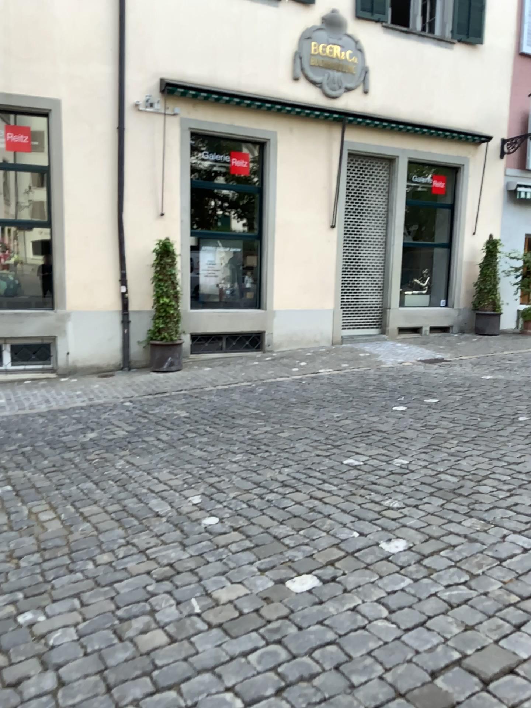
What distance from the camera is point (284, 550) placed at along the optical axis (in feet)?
9.95

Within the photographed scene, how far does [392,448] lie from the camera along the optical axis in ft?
15.6

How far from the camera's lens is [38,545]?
3307 millimetres

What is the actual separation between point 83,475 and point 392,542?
2.55m

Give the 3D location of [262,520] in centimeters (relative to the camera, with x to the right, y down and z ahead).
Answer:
(-2, 99, 345)

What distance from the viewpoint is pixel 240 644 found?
2.26 meters

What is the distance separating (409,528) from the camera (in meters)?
3.20

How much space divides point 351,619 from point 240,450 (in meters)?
2.65

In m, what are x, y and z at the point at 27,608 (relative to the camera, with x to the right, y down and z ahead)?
(-1.07, 1.15, 2.62)

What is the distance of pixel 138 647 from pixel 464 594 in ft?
4.50

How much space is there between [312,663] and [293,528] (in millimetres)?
1188

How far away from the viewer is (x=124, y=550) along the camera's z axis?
3.17 m

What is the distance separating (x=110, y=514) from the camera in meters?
3.71

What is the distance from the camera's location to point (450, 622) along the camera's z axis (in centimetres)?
232

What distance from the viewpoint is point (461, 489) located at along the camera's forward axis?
375 cm

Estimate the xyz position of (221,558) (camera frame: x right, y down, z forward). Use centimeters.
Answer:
(-23, 106, 299)
